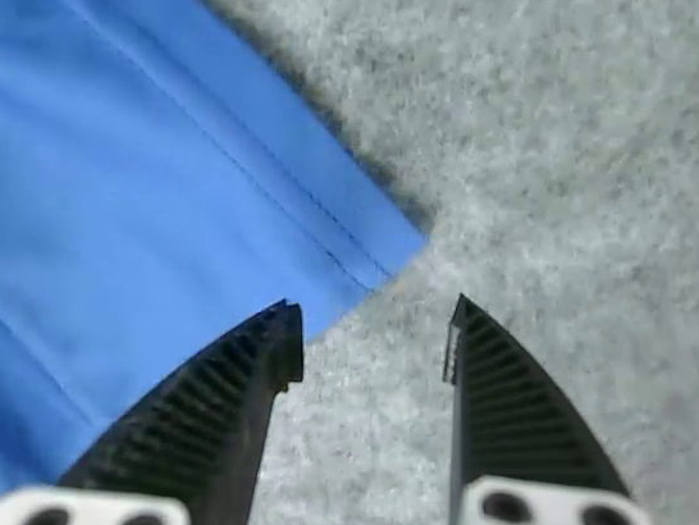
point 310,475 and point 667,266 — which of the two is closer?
point 667,266

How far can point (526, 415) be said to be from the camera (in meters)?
0.095

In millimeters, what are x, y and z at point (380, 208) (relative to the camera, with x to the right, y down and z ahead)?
(7, -13, 135)

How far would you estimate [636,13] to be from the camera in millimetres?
114

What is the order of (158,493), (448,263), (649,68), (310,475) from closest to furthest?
1. (158,493)
2. (649,68)
3. (448,263)
4. (310,475)

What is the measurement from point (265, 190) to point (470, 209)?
0.048 metres

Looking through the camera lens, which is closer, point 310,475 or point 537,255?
point 537,255

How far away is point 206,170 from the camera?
0.133 meters

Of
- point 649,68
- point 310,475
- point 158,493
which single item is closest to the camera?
point 158,493

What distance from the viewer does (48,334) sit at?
160mm

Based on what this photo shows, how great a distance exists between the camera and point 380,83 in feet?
0.406

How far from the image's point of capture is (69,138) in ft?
0.438

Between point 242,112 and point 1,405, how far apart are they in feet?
0.369

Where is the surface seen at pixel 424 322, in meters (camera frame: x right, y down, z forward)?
(0.019, 0.015, 0.152)

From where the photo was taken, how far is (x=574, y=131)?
126mm

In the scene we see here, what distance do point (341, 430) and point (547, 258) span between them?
3.00 inches

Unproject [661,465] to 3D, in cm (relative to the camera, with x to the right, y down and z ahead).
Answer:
(8.9, 5.8, 17.0)

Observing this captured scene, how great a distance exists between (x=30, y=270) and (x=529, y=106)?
130 mm

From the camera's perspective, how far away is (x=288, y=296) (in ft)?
0.478

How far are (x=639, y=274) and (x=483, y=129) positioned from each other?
0.174ft

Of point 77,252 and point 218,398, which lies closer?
point 218,398

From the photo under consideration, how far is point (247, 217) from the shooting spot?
0.137 meters
